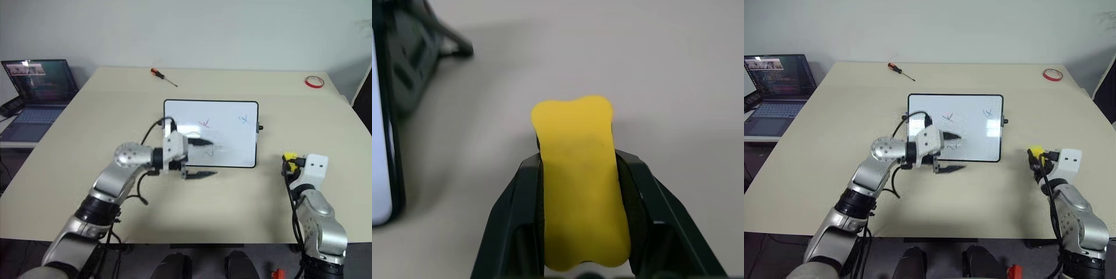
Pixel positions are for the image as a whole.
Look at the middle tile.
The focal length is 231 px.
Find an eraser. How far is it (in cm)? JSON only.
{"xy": [582, 194], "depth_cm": 8.2}
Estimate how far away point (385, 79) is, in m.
0.124
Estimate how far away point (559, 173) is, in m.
0.087
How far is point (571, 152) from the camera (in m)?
0.091
